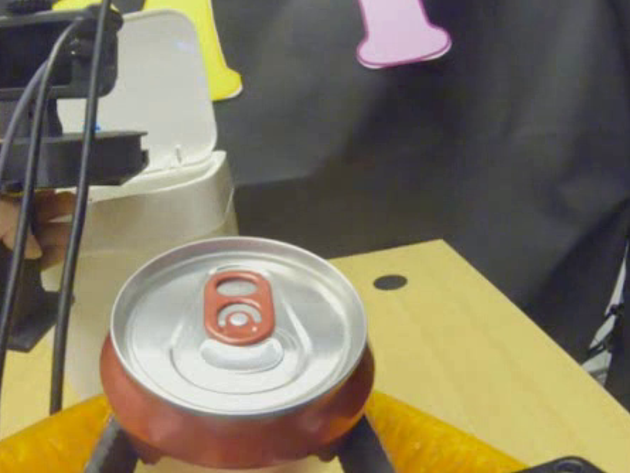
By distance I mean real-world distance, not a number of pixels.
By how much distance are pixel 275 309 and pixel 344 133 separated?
68.2 centimetres

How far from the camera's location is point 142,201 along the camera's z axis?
0.311m

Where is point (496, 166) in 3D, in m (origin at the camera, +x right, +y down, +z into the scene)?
(0.336, -0.136, 0.773)

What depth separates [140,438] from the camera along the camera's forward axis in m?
0.091

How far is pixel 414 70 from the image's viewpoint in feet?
2.313

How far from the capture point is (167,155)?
470 millimetres

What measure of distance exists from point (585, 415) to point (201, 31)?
83.2 centimetres

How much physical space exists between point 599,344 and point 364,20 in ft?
3.155

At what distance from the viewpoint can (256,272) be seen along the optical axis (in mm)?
105

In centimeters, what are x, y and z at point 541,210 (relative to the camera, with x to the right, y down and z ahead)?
(43.2, -4.5, 78.0)

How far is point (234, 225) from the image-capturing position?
0.423m

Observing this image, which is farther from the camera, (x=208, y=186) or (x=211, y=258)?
(x=208, y=186)

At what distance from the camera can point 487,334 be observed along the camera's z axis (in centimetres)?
52.6

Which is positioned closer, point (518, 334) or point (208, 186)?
point (208, 186)

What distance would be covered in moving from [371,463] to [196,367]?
52 mm

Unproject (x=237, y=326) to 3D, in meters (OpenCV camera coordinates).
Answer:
(-0.016, 0.022, 0.096)

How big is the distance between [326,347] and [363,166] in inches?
27.77

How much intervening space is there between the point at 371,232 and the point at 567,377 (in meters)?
0.498

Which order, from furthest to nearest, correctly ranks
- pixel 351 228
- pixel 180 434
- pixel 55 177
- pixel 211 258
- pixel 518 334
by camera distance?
pixel 351 228, pixel 518 334, pixel 55 177, pixel 211 258, pixel 180 434

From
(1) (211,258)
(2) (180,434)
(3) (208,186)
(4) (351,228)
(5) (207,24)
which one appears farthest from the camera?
(4) (351,228)

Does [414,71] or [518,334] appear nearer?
[518,334]

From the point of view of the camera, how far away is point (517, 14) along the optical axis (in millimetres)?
663

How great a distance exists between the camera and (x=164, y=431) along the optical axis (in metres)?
0.087
